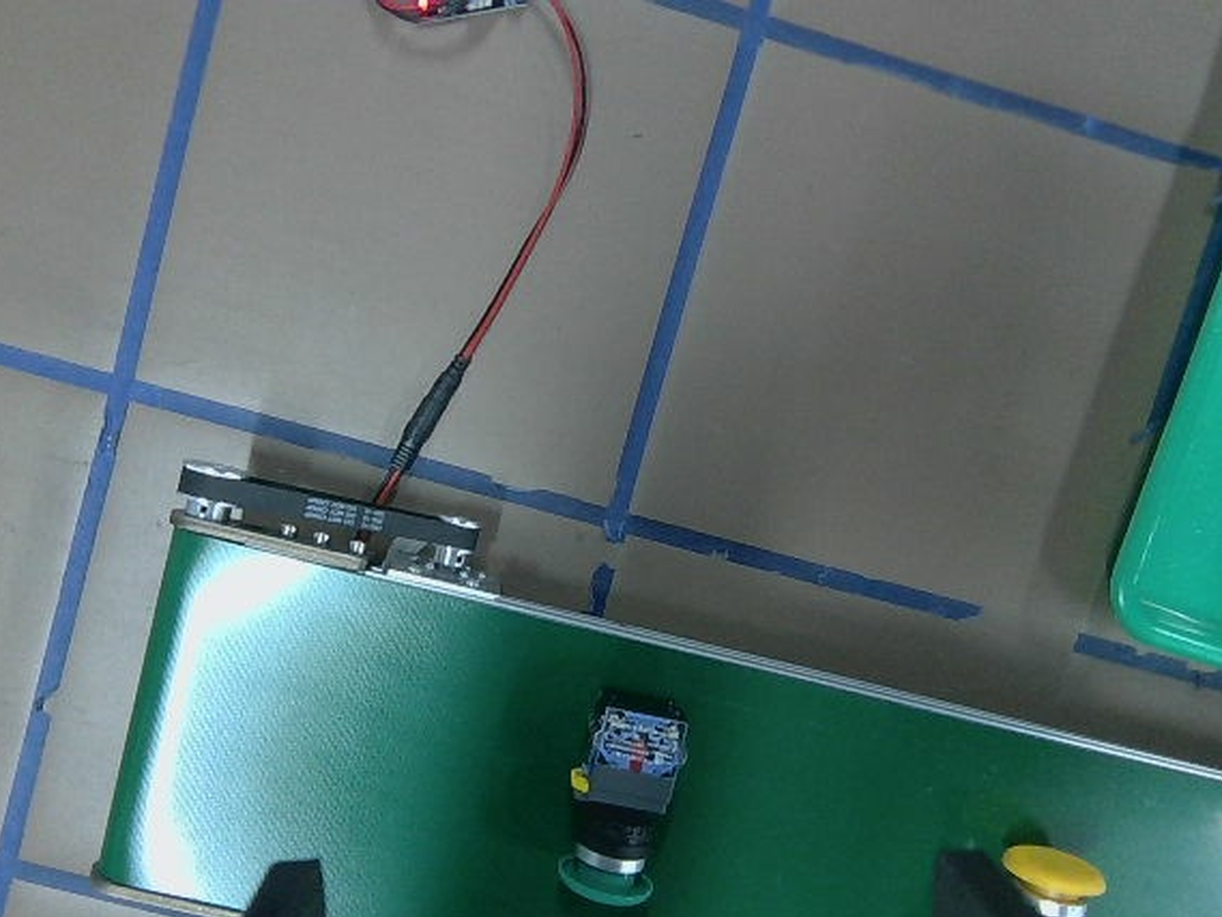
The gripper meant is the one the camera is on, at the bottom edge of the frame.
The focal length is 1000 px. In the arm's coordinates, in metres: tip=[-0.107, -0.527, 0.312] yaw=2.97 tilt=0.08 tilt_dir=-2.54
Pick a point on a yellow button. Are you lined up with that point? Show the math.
Yellow button: at (1055, 875)
Going straight down, the gripper lands at: (542, 628)
Error right in the picture ~ 0.209 m
Error up in the picture ~ -0.108 m
Picture right, in the arm's axes = (cos(yaw), sin(yaw)) = (cos(2.97), sin(2.97)) = (-0.985, 0.171)
Picture up, in the arm's axes = (-sin(yaw), cos(yaw)) = (-0.171, -0.985)
Move = error right * picture right + error up * picture up = 0.209 * (-0.985, 0.171) + (-0.108) * (-0.171, -0.985) = (-0.187, 0.142) m
New position = tip + move = (-0.107, -0.527) + (-0.187, 0.142) = (-0.294, -0.385) m
Distance to move = sqrt((-0.187)**2 + 0.142**2) = 0.235 m
Lined up (within 0.02 m)? 0.235 >= 0.02, so no
